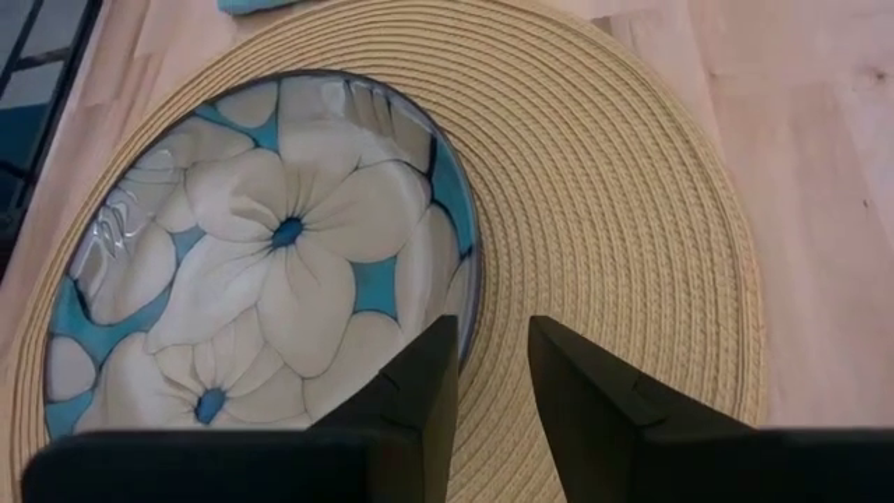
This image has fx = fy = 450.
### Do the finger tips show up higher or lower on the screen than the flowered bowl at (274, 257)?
Lower

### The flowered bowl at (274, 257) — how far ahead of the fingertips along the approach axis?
About 4.0 in

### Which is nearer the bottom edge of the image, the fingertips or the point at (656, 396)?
The point at (656, 396)

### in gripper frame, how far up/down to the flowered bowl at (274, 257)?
Down: 0.8 in

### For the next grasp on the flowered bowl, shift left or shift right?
Left

